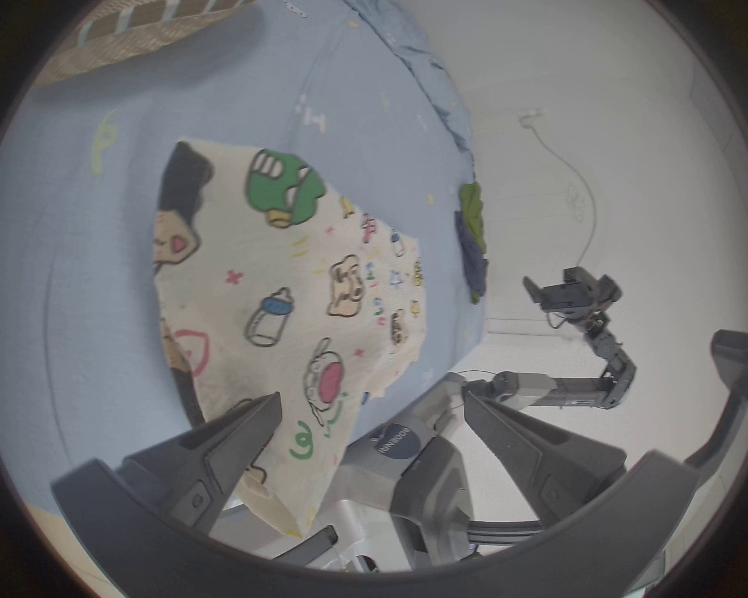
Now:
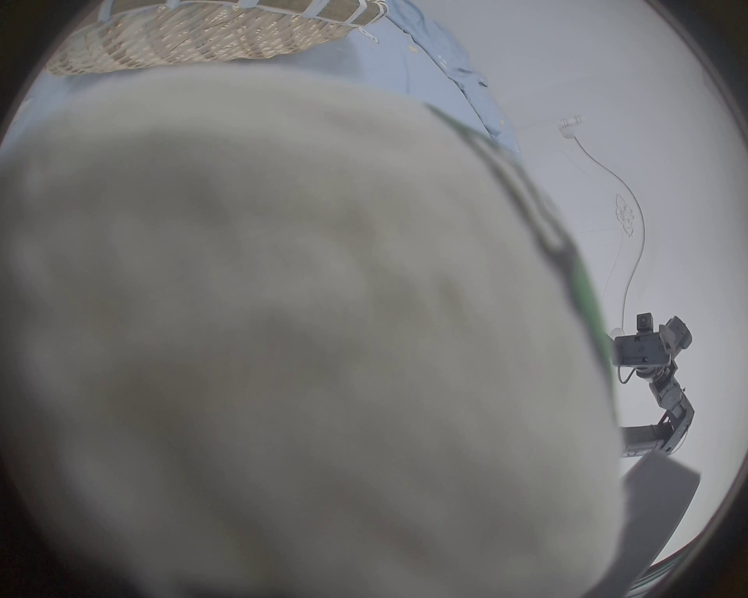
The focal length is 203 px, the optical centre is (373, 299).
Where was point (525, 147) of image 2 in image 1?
[482, 134]
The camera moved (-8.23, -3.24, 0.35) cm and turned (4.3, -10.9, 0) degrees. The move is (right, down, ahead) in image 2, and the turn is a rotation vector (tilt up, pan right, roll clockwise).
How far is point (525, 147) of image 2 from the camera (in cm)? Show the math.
In image 1: (482, 134)
Lens distortion: too large to triangulate
Estimated depth ~ 91.2 cm
